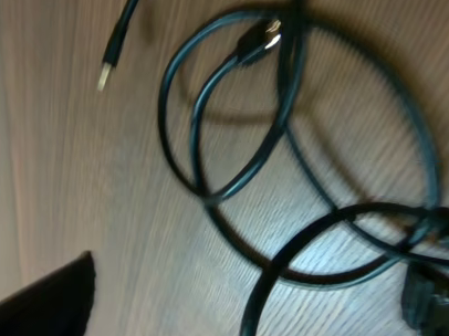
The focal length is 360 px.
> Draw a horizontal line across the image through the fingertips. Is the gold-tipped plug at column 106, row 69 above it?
Yes.
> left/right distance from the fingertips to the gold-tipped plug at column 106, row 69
10.6 centimeters left.
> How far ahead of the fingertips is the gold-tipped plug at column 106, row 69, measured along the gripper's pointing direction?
Approx. 18.2 centimeters.
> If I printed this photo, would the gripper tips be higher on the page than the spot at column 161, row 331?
Yes.
